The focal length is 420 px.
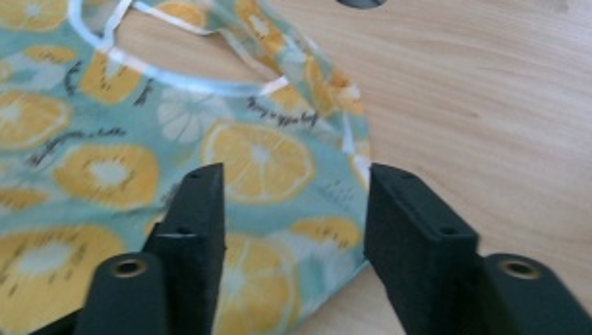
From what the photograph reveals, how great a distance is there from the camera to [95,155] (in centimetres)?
22.1

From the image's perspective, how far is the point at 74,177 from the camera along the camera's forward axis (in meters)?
0.21

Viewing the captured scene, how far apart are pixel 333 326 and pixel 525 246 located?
11.0 centimetres

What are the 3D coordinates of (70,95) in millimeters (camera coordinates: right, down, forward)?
(-138, -44, 245)

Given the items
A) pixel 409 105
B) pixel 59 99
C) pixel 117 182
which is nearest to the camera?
pixel 117 182

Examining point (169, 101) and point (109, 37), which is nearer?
point (169, 101)

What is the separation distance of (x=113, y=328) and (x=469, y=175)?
233mm

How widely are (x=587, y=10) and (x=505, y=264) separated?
0.37m

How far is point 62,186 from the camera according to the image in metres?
0.21

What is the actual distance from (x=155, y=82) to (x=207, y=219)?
8.02 inches

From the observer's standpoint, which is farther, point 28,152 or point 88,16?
point 88,16

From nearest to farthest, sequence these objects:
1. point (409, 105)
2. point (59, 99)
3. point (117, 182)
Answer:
point (117, 182) < point (59, 99) < point (409, 105)

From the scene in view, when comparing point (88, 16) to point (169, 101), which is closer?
point (169, 101)

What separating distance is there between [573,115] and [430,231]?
26.3 cm

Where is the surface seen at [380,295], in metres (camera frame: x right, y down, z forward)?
(0.040, 0.061, 0.205)

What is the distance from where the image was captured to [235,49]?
0.30 m

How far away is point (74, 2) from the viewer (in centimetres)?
28.5

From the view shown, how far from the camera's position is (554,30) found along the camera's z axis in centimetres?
33.4

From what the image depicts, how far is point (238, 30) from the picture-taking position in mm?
293

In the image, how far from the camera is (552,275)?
6.9 centimetres

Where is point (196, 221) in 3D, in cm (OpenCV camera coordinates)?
(-1.8, 1.0, 7.6)

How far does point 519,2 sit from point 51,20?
0.36 meters

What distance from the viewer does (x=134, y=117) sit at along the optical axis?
0.793 feet
